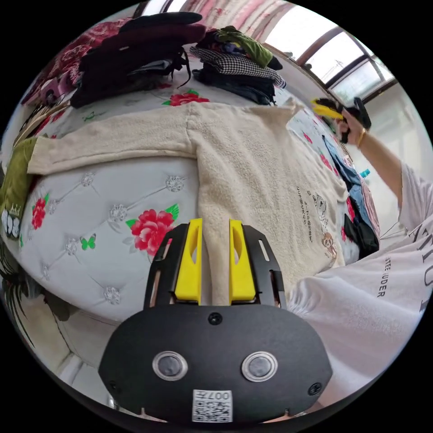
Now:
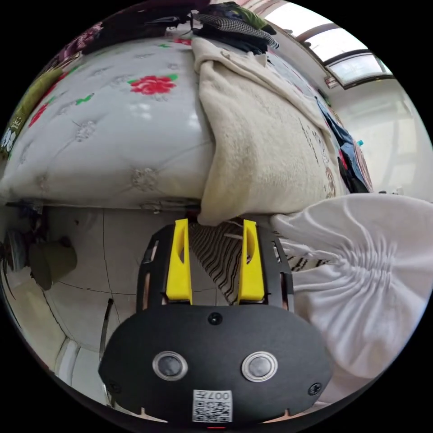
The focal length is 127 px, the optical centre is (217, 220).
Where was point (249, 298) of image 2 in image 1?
on the gripper
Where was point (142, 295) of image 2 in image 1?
on the gripper
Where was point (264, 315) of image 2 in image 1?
on the gripper
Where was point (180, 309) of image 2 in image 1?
on the gripper
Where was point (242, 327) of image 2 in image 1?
on the gripper
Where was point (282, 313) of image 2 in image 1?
on the gripper
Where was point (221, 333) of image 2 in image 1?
on the gripper
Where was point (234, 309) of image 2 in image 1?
on the gripper
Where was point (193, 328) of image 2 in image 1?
on the gripper
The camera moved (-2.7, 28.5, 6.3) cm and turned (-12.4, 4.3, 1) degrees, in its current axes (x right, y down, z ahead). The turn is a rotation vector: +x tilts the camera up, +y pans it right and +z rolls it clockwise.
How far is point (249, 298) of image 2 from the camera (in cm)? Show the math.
In image 1: it moves with the camera, so can't triangulate
Estimated depth ≈ 6.2 cm
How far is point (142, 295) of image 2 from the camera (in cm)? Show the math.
In image 1: it moves with the camera, so can't triangulate
Estimated depth ≈ 5.8 cm
